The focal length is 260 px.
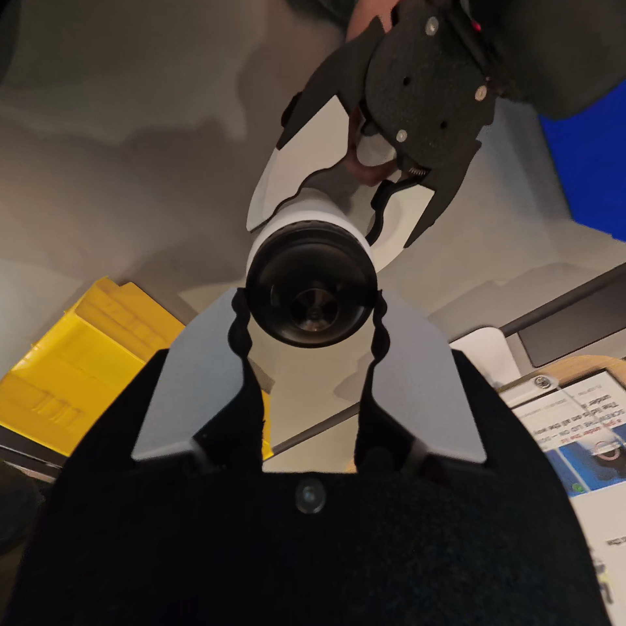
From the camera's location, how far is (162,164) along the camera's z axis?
0.28 meters

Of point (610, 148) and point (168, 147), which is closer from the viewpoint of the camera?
point (610, 148)

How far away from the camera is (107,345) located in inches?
15.36

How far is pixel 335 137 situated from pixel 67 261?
361mm

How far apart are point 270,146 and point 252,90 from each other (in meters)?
0.05

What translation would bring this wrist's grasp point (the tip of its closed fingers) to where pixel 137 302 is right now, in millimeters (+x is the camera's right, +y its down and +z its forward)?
(-213, -3, 176)

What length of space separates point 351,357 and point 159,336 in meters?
0.26

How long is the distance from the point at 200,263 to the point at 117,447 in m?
0.30

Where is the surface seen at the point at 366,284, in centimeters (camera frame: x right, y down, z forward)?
(2.6, -1.4, 12.7)

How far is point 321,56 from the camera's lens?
23.6cm

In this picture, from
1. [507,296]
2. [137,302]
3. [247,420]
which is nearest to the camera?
[247,420]

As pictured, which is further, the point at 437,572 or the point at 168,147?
the point at 168,147

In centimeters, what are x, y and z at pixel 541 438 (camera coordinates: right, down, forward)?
(22.3, 12.2, 25.6)

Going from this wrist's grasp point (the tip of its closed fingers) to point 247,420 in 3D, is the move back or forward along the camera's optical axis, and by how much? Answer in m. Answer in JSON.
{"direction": "back", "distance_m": 0.073}

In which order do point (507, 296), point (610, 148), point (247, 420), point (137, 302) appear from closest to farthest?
point (247, 420)
point (610, 148)
point (137, 302)
point (507, 296)

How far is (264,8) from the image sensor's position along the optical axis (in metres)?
0.22

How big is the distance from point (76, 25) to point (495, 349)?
59.2 centimetres

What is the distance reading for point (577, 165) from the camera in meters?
0.25

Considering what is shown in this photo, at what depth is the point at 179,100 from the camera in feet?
0.82

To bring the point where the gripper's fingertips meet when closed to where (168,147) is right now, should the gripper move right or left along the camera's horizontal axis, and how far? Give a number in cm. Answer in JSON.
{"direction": "left", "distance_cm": 14.7}

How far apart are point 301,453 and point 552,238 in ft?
1.73

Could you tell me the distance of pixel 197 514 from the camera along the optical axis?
0.152ft

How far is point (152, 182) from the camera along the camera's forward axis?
0.928 feet

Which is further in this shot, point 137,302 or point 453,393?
point 137,302

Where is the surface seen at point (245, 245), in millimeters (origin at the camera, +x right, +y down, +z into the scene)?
(-82, -82, 319)

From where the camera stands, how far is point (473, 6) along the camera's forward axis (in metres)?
0.09

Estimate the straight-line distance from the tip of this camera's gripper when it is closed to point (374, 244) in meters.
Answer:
0.07
